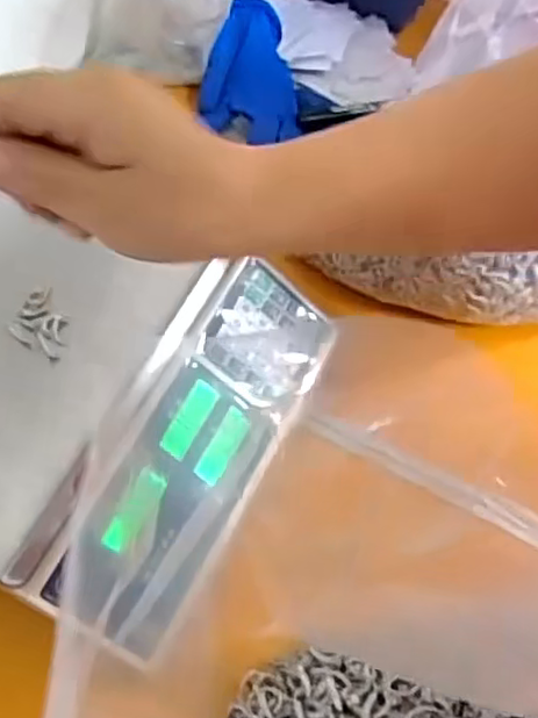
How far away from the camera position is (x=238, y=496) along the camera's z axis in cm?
50.2

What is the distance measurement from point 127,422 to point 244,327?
11.5 centimetres

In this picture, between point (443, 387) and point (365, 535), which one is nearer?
point (365, 535)

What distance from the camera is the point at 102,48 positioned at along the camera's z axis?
0.71 m

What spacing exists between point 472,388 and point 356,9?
1.309 feet

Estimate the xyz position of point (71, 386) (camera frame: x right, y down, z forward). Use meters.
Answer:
(-0.128, 0.019, 0.462)

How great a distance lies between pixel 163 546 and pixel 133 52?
1.565ft

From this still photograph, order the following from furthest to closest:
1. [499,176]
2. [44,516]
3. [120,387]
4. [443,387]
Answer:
[443,387] > [120,387] > [44,516] > [499,176]

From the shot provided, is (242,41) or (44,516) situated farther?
(242,41)

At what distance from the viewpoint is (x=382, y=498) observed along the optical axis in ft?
1.76

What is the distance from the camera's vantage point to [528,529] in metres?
0.53

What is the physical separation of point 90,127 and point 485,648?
38.2 cm

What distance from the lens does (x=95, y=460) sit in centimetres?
45.1

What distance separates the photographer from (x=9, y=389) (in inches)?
17.81

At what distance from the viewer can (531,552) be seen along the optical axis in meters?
0.52

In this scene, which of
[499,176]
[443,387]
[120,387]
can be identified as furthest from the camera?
[443,387]

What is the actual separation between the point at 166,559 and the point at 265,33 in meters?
0.49

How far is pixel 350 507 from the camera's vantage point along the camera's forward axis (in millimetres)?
527

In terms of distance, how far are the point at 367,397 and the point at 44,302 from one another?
0.26 metres

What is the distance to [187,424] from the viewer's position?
1.613 feet

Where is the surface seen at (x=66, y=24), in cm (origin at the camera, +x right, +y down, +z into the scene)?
(-19.3, -31.3, 70.2)

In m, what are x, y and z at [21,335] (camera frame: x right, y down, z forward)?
(-0.162, -0.014, 0.466)
